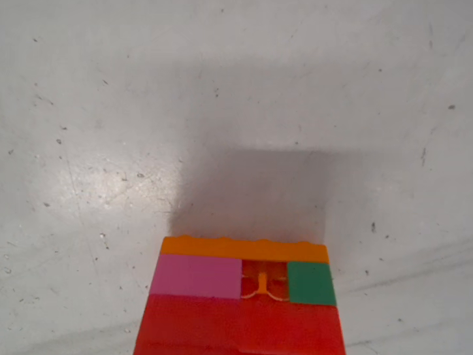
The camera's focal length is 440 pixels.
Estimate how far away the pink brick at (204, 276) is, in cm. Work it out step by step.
Actual span ≈ 3.1 cm
Edges: (155, 273), (239, 279)
Apparent span = √((239 - 155)² + (279 - 273)²) = 84 px
Distance = focal length × actual span / apparent span = 440 × 3.1 / 84 = 16.2 cm
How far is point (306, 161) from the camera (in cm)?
15.8
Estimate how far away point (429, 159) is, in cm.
15.3
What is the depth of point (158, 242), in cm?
18.3
